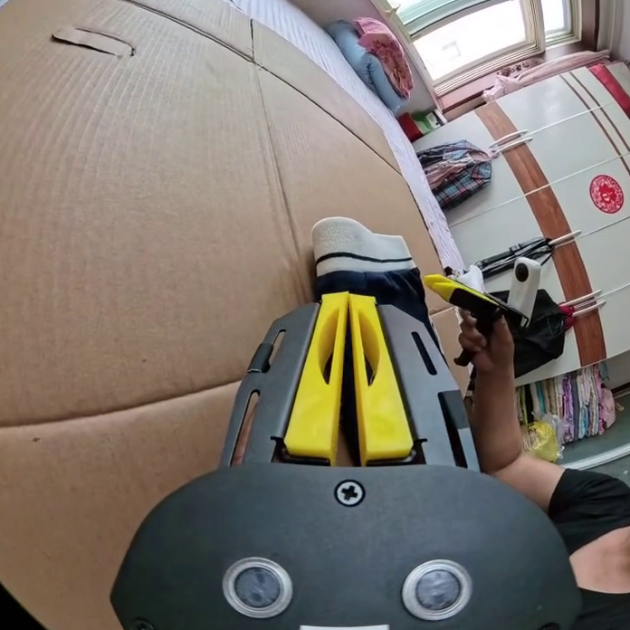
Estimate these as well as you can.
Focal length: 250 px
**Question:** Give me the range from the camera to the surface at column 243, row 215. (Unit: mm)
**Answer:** It's roughly 298 millimetres from the lens.

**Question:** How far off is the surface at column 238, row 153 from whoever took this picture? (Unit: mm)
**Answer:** 318 millimetres.

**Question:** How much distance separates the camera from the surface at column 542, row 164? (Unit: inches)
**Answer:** About 66 inches.

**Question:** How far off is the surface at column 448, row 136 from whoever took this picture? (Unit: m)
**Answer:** The depth is 2.29 metres.

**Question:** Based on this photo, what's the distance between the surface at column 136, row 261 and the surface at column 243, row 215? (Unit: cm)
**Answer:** Roughly 15 centimetres.

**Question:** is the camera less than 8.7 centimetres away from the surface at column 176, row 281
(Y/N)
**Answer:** N

